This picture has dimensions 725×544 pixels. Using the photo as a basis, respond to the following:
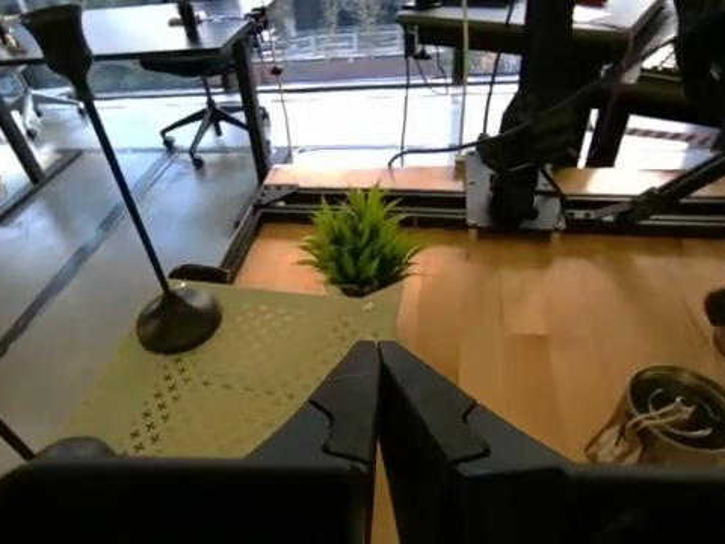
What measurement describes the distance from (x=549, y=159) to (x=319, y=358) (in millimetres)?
404

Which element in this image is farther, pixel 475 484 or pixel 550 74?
pixel 550 74

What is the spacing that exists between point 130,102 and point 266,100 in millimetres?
1287

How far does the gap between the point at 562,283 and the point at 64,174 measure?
3.10 m

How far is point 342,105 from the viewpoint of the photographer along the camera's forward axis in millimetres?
3270

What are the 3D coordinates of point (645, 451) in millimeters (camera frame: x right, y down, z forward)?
(206, 131, 369)

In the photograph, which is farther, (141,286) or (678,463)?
(141,286)

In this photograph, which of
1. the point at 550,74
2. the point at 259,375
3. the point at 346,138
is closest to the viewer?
the point at 259,375

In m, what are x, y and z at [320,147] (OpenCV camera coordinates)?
(-0.244, -0.716, 2.812)

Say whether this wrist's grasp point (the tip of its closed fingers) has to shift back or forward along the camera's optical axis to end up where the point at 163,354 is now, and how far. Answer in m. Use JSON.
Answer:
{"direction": "forward", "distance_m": 0.261}

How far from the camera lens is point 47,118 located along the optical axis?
3.53 m

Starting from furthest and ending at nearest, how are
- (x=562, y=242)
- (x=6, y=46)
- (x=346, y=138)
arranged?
(x=346, y=138), (x=6, y=46), (x=562, y=242)

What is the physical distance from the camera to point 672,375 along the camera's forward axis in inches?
15.53

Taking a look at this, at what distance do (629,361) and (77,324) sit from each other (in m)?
1.96

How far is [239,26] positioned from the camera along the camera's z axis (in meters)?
1.97

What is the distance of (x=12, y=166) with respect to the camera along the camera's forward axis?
2.92 meters

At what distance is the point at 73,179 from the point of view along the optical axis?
280.7 cm

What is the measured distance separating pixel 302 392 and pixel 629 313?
41.3 centimetres

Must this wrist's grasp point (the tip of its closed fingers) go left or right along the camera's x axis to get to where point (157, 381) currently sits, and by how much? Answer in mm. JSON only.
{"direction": "left", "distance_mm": 154}

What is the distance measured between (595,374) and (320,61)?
330.7cm

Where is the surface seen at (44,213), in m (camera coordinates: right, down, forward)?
(-1.726, -0.316, 2.522)

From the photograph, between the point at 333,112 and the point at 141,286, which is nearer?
the point at 141,286

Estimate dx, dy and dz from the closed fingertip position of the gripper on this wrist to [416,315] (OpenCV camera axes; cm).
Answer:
(6.0, 3.1, 47.3)

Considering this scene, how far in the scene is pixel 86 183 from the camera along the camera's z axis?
2.75 m

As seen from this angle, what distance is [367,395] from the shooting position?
0.252ft

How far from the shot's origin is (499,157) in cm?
62.5

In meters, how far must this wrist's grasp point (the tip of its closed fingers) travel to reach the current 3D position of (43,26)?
0.25
